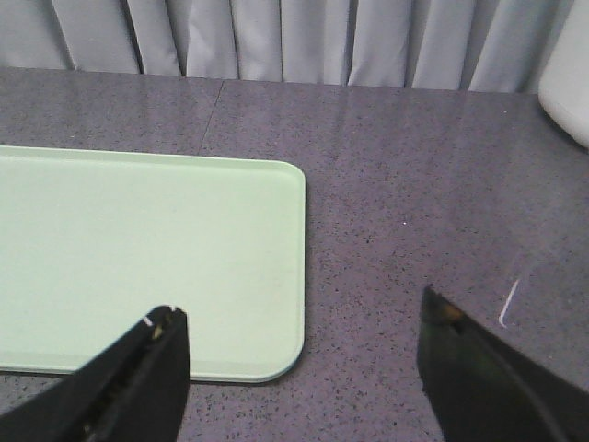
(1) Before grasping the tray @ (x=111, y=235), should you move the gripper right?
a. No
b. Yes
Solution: a.
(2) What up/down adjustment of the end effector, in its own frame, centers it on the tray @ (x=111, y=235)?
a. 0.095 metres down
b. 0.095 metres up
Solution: a.
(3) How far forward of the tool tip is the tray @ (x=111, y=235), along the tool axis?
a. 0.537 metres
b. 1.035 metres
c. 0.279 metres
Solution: c.
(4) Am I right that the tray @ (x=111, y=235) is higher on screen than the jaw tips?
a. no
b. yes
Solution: b.
